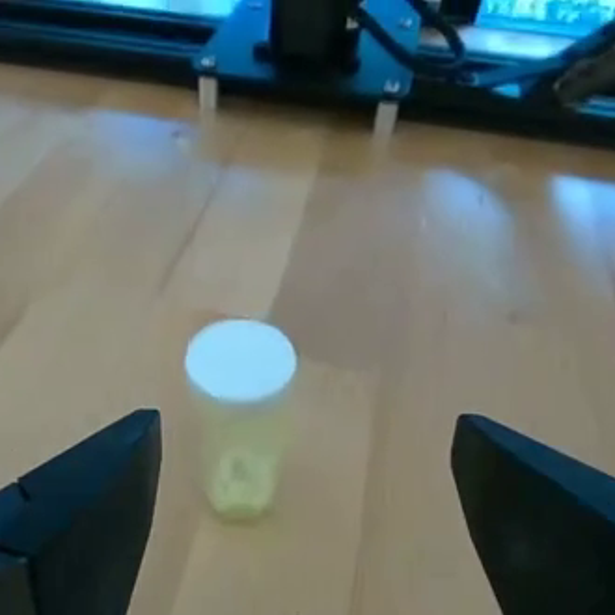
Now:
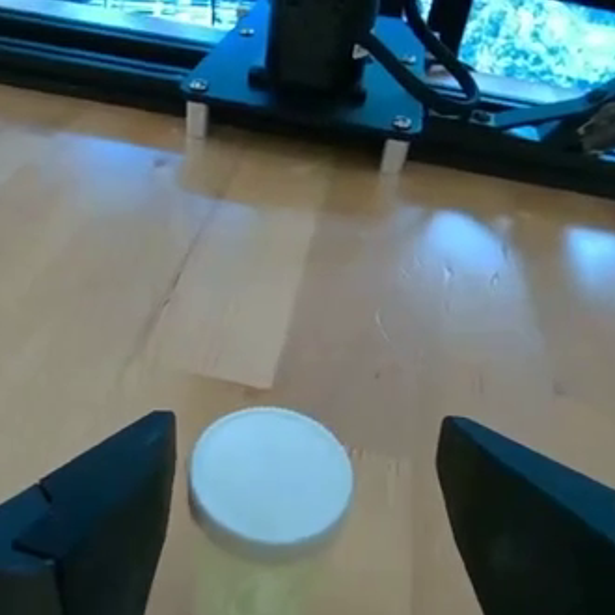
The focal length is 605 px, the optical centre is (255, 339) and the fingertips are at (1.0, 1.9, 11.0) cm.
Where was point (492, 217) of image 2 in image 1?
[475, 169]
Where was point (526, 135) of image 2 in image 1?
[507, 92]
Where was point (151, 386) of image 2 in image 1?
[171, 321]
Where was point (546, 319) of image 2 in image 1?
[511, 257]
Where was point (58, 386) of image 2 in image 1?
[99, 322]
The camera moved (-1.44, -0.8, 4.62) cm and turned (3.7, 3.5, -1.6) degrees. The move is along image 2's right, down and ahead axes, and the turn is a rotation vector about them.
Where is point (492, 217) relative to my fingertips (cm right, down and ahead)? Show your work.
Match in image 1: (475, 169)
Lens distortion: small
Without the rotation = (475, 169) rotated by (-3.7, -3.5, 1.6) degrees = (435, 219)
Disparity in x = 435 - 492 = -57 px
Pixels from centre = 435 - 255 = 180 px
Depth = (focal length × move right - pixels from centre × move ahead) / disparity = (605 × (-1.44) - 180 × 4.62) / (-57) = (-871.2 - 831.6) / (-57) = -1702.8 / (-57) = 29.9 cm
Right of the camera ≈ 11.8 cm
Down from the camera ≈ -6.1 cm
From the fingertips = (right, down, depth) - fingertips = (11.8, -6.1, 29.9) - (1.0, 1.9, 11.0) = (10.8, -8.0, 18.9) cm
Between the fingers? no
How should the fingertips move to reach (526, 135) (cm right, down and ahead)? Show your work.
Match in image 1: (507, 92)
Lens distortion: small
Without the rotation = (507, 92) rotated by (-3.7, -3.5, 1.6) degrees = (465, 148)
Disparity in x = 465 - 526 = -61 px
Pixels from centre = 465 - 255 = 210 px
Depth = (focal length × move right - pixels from centre × move ahead) / disparity = (605 × (-1.44) - 210 × 4.62) / (-61) = (-871.2 - 970.2) / (-61) = -1841.4 / (-61) = 30.2 cm
Right of the camera ≈ 13.7 cm
Down from the camera ≈ -10.3 cm
From the fingertips = (right, down, depth) - fingertips = (13.7, -10.3, 30.2) - (1.0, 1.9, 11.0) = (12.7, -12.2, 19.2) cm
Between the fingers? no
